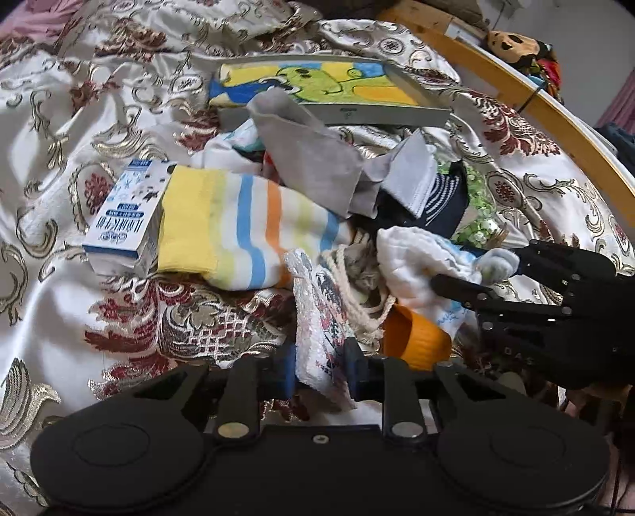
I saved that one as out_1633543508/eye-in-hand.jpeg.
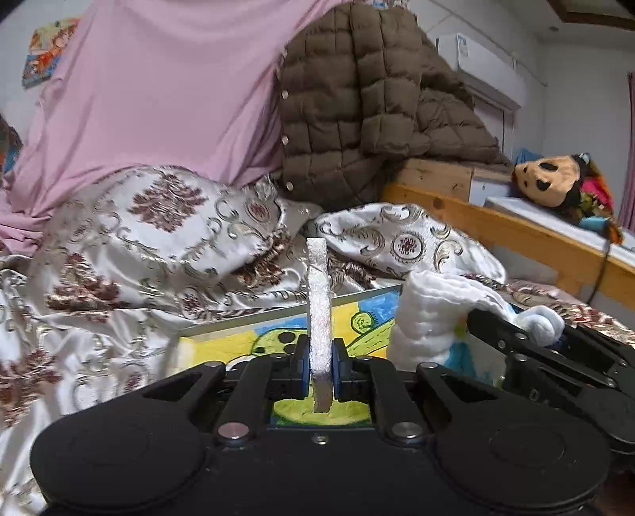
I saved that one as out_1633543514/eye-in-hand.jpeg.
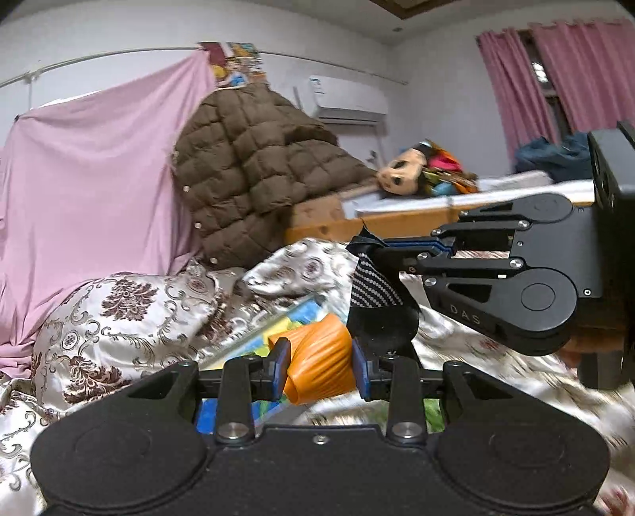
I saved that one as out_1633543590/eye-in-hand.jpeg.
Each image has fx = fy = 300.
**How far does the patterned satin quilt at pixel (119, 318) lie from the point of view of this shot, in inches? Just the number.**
24.4

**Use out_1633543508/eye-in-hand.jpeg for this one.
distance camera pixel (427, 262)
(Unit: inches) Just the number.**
7.9

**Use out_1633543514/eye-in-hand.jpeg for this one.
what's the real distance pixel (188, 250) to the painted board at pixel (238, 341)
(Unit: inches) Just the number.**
8.3

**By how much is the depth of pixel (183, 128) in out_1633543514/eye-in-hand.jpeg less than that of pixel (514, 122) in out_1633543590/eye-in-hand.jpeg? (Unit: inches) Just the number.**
49.6

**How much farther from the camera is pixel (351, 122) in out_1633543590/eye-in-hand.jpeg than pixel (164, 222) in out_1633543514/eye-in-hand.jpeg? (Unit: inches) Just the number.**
56.4

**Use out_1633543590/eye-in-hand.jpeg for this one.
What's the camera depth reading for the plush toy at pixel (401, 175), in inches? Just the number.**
30.8

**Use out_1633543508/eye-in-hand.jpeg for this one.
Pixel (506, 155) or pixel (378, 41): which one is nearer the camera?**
pixel (506, 155)

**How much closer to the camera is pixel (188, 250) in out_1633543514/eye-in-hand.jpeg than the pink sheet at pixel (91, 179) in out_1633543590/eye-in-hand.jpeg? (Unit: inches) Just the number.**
14.4

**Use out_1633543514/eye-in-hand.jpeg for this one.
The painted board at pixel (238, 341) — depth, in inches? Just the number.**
16.2

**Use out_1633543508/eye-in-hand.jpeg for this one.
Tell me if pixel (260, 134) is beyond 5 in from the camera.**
Yes

